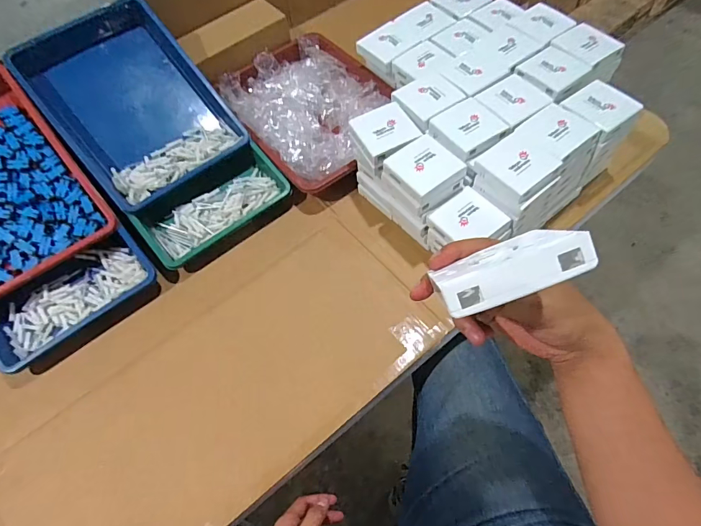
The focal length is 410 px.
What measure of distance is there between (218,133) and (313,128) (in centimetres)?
16.8

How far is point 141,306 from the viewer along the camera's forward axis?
0.661 meters

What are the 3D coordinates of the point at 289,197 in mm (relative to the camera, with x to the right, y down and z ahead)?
(-105, -112, 721)

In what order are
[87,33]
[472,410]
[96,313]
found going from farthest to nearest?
1. [87,33]
2. [96,313]
3. [472,410]

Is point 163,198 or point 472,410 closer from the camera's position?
point 472,410

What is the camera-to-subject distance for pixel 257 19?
0.837 metres

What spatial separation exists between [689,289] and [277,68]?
1570 millimetres

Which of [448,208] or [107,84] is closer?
[448,208]

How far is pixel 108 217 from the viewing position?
0.663 meters

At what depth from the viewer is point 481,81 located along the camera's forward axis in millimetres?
651

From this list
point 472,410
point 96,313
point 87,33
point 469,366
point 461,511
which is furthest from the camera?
point 87,33

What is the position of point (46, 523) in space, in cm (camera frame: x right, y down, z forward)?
(-37.2, 32.1, 50.8)

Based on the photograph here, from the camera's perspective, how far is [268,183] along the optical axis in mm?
730

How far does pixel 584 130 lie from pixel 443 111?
202 millimetres

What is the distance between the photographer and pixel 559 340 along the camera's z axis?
0.309 m

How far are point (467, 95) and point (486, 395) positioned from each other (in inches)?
17.67

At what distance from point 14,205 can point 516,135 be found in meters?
0.769

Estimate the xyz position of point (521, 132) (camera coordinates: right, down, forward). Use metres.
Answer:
(0.249, -0.188, 0.593)

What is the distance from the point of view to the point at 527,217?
58.4 centimetres

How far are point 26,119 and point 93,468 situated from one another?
0.545 metres

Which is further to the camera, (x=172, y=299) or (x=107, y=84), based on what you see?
(x=107, y=84)

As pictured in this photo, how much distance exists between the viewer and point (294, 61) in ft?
2.841

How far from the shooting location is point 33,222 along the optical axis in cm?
66.2
